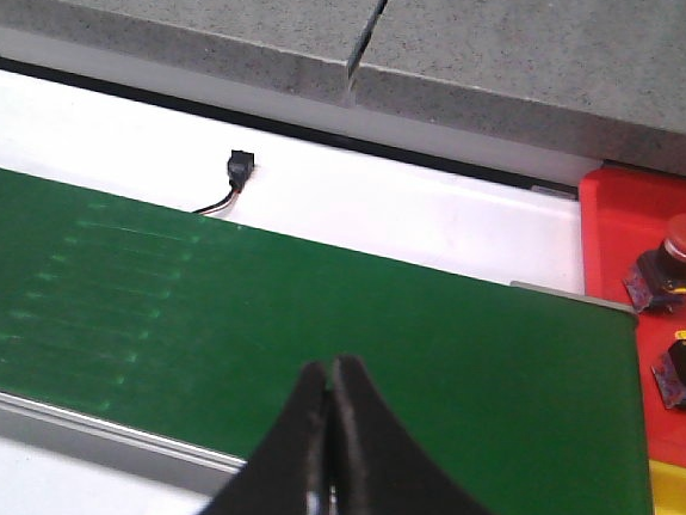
1. Measure how much further back the point at [345, 136] is relative to the point at [11, 331].
A) 22.5 cm B) 14.3 cm
A)
2. Which has more distance from the camera: the point at [675, 382] or the point at [644, 163]?
A) the point at [644, 163] B) the point at [675, 382]
A)
3. Estimate the camera's range to the point at [558, 51].
A) 24.7 cm B) 103.4 cm C) 50.5 cm D) 12.0 cm
C)
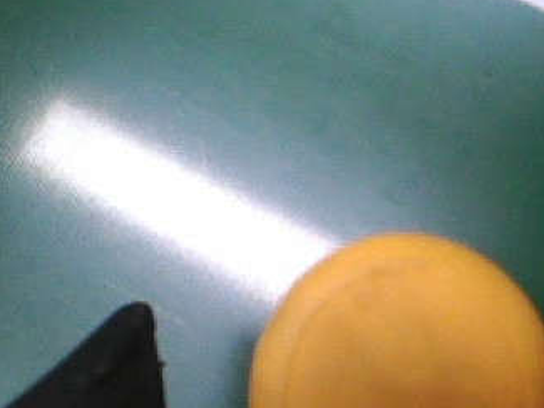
4. Which has more distance from the camera: the point at [370, 373] or the point at [491, 146]?
A) the point at [370, 373] B) the point at [491, 146]
B)
5. Estimate the camera's range to the point at [179, 219].
A) 34.4 cm B) 18.1 cm C) 9.6 cm
B)
